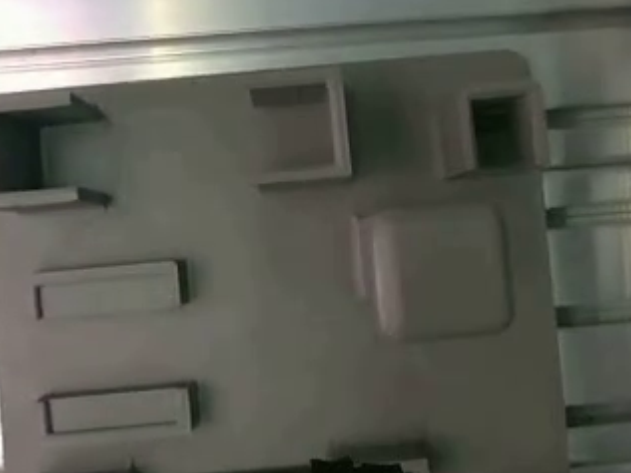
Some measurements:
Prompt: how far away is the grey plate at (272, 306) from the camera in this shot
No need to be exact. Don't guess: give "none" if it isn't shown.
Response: Approx. 31 cm

